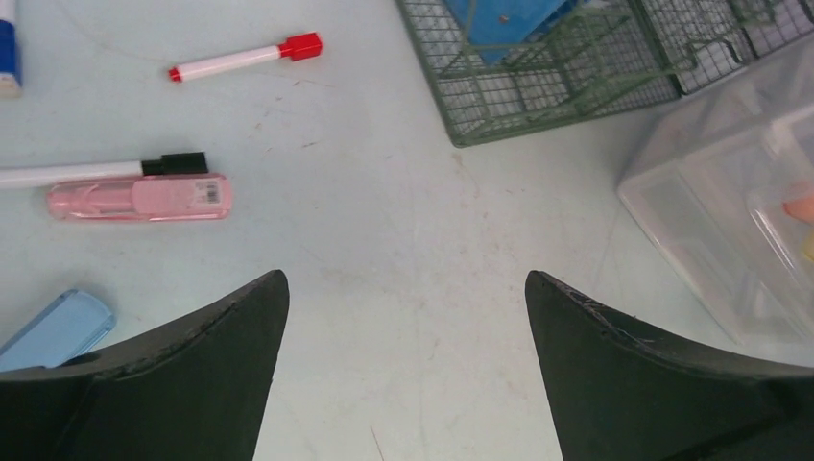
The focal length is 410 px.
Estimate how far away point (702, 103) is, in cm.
44.1
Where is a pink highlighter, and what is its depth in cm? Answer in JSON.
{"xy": [181, 197], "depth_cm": 22.9}
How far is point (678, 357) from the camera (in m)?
0.072
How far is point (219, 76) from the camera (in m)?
0.269
